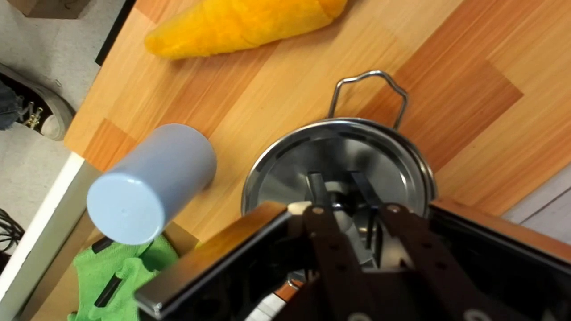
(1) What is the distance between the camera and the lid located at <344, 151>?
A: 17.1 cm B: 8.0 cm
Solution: A
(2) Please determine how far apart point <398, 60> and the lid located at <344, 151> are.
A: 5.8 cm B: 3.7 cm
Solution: A
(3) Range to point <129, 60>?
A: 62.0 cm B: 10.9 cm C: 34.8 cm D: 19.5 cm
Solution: D
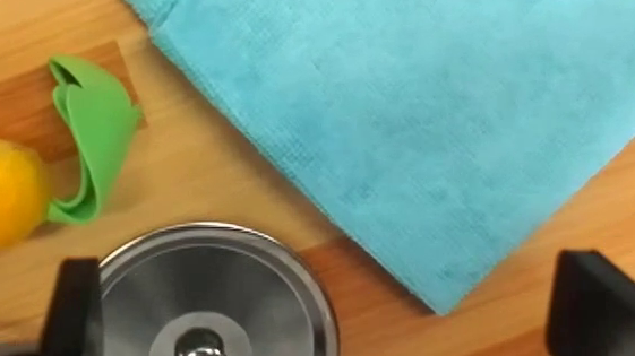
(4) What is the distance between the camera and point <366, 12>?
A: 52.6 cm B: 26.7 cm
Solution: B
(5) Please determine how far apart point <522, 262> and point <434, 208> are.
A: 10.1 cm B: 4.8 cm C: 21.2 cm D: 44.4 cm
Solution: B
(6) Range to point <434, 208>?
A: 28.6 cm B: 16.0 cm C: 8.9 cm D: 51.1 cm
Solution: A
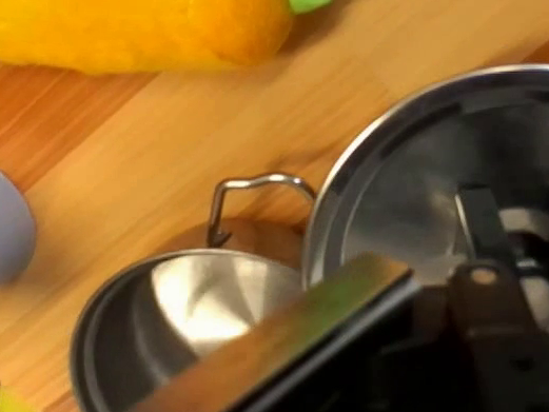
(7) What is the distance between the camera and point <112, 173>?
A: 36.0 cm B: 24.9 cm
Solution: B
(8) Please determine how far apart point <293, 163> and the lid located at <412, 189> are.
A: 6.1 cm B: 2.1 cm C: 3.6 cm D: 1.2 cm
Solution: A
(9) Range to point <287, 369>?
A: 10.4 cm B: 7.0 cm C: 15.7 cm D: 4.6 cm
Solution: A
